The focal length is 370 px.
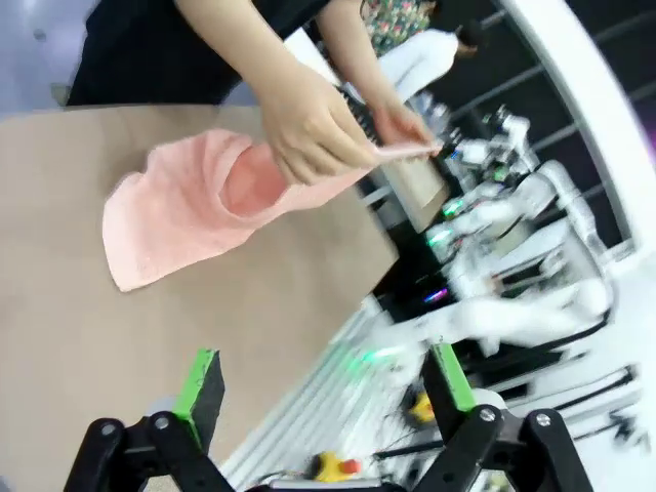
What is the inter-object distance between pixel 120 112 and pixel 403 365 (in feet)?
3.296

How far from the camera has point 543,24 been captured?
10.449ft

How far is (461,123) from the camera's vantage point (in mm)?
4340

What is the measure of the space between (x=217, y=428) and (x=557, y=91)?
15.915ft

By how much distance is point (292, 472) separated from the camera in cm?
70.4

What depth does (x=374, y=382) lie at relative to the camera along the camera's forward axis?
107.0 cm

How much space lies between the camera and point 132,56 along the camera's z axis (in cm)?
55.5

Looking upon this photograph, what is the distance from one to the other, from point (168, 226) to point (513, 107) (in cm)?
459.0

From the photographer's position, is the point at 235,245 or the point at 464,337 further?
the point at 464,337

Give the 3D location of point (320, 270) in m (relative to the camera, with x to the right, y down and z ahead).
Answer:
(-0.015, 0.041, 0.854)

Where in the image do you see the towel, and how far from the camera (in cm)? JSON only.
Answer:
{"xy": [174, 210], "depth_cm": 59.0}

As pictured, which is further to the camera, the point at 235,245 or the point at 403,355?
the point at 403,355

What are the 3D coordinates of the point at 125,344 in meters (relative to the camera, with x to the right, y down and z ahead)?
(-0.266, 0.122, 0.432)

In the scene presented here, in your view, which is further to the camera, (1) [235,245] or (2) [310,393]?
(2) [310,393]

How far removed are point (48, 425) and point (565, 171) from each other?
5.059 metres

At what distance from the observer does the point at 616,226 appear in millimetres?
3803

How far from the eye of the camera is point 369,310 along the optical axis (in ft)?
4.049

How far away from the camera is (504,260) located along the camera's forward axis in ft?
9.836
